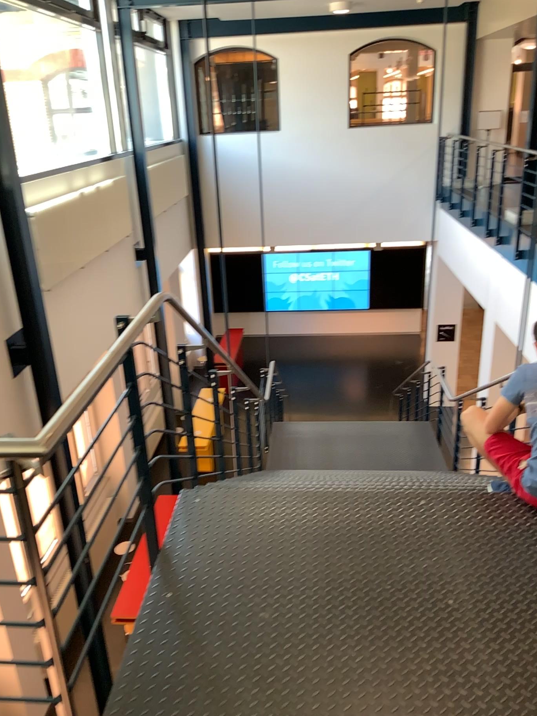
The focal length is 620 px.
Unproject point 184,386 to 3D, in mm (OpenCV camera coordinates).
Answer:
(-454, 151, 3372)

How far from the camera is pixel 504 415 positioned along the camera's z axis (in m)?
2.71

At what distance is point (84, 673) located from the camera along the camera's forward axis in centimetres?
181

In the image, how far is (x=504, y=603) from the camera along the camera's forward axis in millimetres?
2132

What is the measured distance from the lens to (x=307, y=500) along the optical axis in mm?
2760

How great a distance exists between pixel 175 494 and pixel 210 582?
75cm

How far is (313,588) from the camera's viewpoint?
224 cm

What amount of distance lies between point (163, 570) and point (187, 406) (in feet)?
3.94

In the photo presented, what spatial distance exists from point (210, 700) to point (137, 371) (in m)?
1.20

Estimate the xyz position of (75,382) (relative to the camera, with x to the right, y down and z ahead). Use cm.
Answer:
(-59, 8, 190)

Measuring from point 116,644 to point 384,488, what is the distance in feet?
4.53

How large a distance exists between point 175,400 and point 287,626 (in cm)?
145

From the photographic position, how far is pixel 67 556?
1.80 m

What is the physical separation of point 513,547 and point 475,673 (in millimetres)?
643

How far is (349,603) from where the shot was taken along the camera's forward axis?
2166 mm

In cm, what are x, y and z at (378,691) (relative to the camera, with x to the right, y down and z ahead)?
(32, 98, 184)

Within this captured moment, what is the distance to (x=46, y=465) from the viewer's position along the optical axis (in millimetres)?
1604

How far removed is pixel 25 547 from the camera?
4.96 ft
